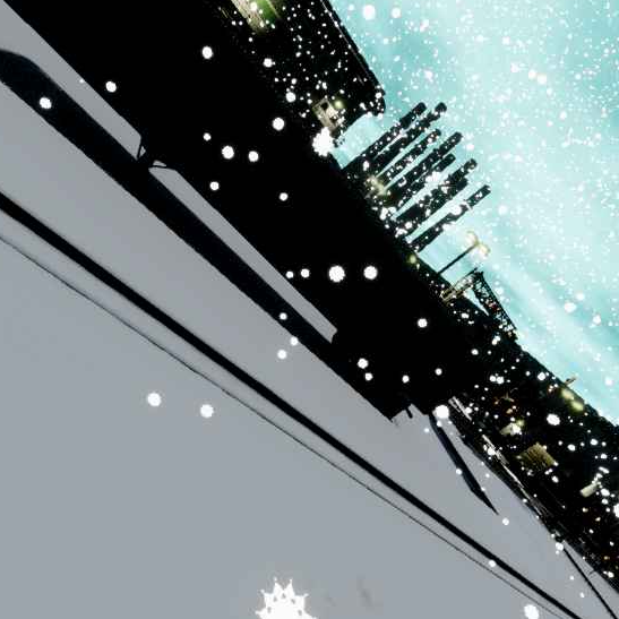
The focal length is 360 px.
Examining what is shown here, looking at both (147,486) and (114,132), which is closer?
(147,486)

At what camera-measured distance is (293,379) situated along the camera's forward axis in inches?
289

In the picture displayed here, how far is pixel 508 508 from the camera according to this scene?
1993 centimetres

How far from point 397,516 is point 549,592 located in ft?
34.8

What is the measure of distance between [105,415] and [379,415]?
8795 millimetres

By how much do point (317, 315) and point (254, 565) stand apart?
471 inches

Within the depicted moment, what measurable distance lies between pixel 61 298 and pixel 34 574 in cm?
267

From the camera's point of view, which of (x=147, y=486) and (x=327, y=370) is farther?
(x=327, y=370)

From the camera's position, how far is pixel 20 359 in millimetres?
3128

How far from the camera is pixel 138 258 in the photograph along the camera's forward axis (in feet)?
17.8

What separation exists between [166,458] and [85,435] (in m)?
0.88

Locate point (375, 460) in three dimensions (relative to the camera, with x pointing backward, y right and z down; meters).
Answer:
(-8.03, 1.38, 3.20)

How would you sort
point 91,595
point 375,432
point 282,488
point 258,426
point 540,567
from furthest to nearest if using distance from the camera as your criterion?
point 540,567
point 375,432
point 258,426
point 282,488
point 91,595

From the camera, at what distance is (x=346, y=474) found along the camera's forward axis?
7138mm

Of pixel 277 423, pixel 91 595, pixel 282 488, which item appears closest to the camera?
pixel 91 595

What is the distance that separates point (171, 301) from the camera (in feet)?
17.4

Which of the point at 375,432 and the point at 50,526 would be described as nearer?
the point at 50,526

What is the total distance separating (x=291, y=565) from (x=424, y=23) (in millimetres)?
11888

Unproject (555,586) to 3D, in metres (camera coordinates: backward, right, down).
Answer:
(-15.65, 9.78, 11.03)

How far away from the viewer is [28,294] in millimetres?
3629

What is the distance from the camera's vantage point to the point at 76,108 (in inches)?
345

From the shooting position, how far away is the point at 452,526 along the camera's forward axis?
32.1 feet

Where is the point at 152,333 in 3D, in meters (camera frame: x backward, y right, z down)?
(-4.79, -2.12, 0.31)
